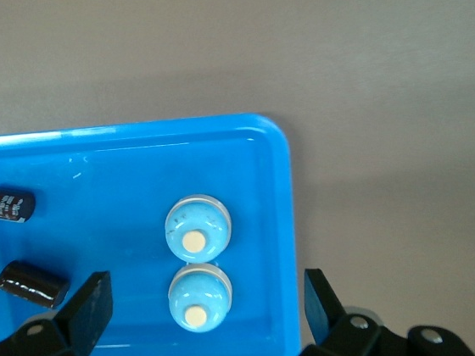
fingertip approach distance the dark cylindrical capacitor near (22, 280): 15 centimetres
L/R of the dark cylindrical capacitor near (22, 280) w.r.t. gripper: left
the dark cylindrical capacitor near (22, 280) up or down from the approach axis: down
